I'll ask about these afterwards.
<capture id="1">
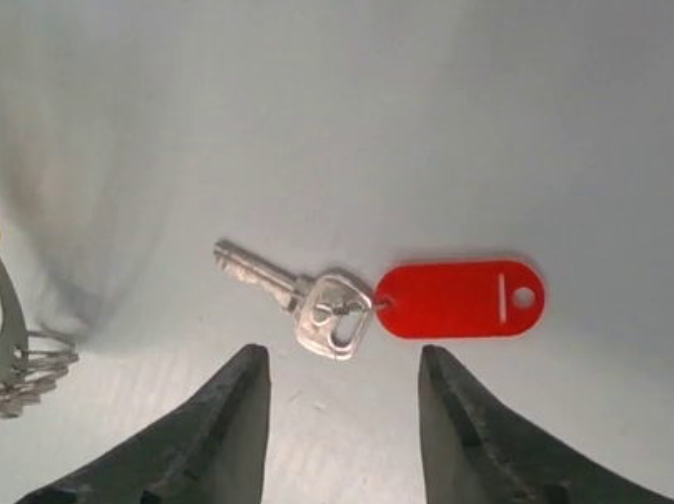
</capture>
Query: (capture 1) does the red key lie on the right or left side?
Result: Right
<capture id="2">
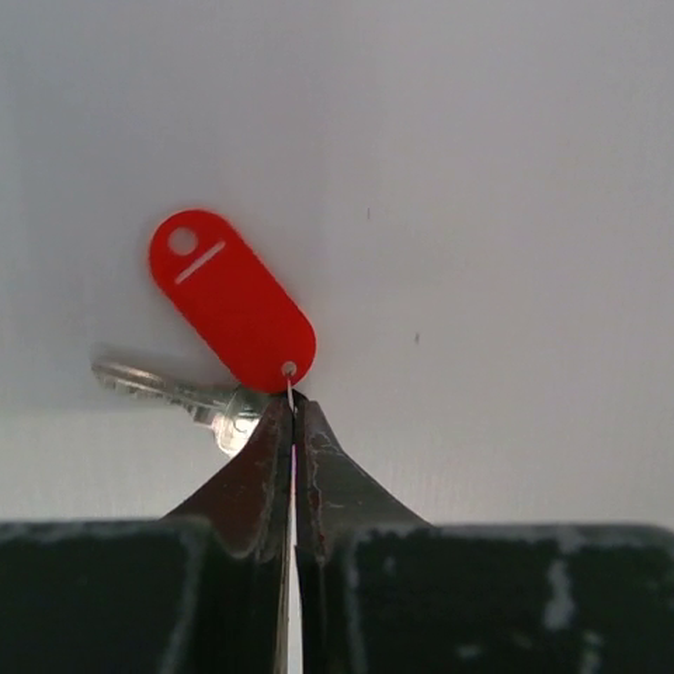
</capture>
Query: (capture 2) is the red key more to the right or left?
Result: Left
